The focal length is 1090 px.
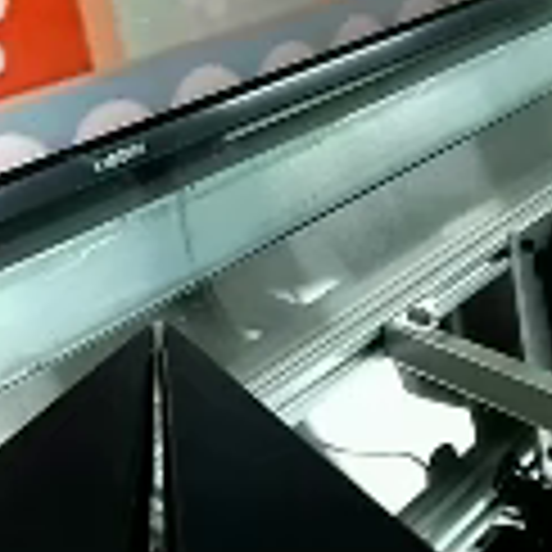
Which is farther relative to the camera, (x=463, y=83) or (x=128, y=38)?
(x=463, y=83)

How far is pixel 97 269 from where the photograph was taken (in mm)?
423

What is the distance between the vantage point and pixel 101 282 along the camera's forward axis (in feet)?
1.40

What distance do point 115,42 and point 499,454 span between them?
0.35 m

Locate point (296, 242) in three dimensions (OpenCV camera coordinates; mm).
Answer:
(10, -17, 533)

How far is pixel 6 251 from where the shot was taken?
40.1cm

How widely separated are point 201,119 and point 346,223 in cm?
11.3

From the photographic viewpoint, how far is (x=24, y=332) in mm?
399

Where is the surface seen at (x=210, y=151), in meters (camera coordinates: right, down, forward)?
(-0.029, -0.056, 0.489)

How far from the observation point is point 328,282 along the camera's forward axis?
0.55m

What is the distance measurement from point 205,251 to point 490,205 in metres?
0.24

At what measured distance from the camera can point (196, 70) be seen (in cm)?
48.3

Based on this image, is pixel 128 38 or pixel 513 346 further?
pixel 513 346

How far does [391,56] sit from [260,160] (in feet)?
0.44

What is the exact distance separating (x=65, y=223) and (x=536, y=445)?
14.01 inches

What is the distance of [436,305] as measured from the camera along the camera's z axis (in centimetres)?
57.5

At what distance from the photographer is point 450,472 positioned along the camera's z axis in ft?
2.05

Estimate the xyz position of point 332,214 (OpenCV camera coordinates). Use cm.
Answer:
(2.8, -3.1, 55.2)

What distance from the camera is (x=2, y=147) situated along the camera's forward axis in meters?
0.41
